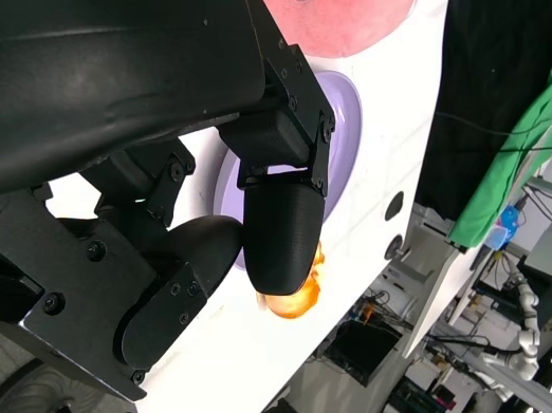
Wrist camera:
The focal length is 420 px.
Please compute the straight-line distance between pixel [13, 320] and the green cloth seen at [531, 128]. About 0.962 meters
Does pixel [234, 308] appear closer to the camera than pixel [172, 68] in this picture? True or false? False
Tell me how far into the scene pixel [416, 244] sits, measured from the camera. About 3.482 meters
